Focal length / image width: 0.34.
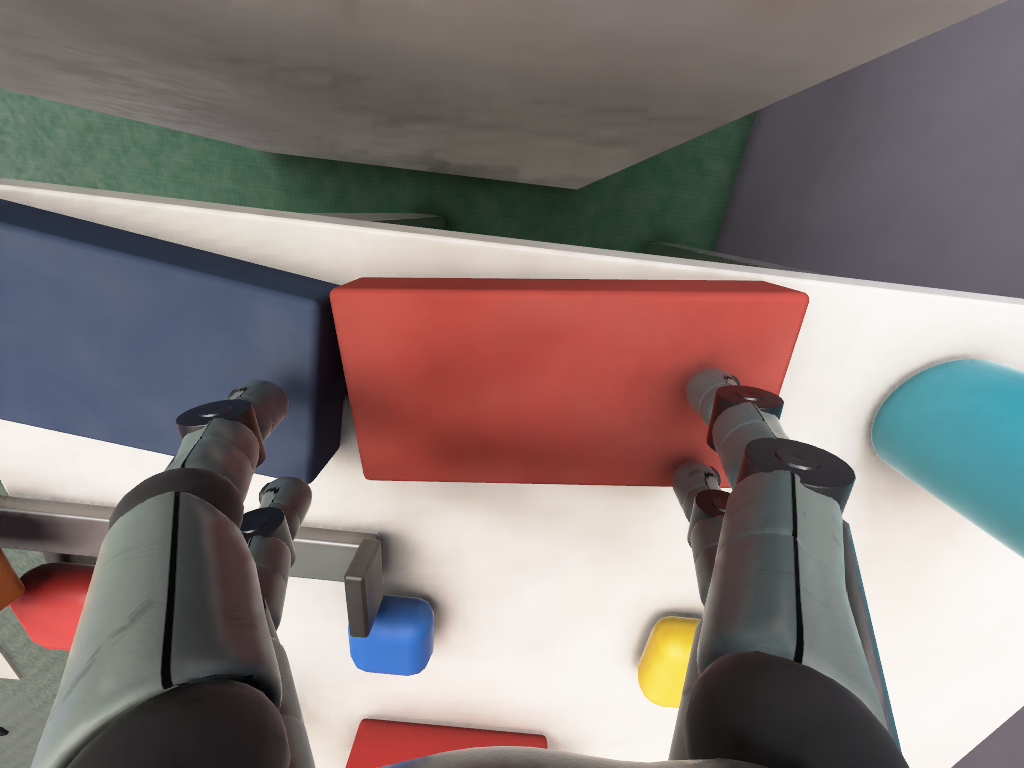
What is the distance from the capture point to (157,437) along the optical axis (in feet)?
0.492

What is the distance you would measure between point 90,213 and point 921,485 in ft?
1.128

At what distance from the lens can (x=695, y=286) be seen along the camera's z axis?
0.436 ft

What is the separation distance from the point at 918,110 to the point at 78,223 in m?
0.743

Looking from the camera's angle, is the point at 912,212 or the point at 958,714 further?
the point at 912,212

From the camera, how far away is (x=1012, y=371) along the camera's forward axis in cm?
14.2

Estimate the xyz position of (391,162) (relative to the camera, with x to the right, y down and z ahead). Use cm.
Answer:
(-22.5, -41.4, 71.3)

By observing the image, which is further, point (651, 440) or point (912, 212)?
point (912, 212)

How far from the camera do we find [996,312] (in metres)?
0.151

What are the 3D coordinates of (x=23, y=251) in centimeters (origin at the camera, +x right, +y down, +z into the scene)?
(-15.6, -4.2, 12.2)

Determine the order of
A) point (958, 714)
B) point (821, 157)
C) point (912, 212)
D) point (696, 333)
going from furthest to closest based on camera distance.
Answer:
point (821, 157) > point (912, 212) > point (958, 714) > point (696, 333)

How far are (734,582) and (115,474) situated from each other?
0.907 feet

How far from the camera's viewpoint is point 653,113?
214 mm

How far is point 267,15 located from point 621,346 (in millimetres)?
186

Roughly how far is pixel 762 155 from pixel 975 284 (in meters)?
0.496

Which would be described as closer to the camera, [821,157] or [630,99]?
[630,99]

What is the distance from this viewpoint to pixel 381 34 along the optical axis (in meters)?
0.153

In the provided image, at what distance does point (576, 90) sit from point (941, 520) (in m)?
0.285

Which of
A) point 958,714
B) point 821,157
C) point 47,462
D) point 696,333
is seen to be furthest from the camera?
point 821,157

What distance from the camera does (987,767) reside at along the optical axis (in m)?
0.322

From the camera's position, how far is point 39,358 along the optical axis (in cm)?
13.7

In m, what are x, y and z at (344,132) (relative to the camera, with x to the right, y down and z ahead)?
(-0.184, -0.276, 0.418)

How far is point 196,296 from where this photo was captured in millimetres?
127
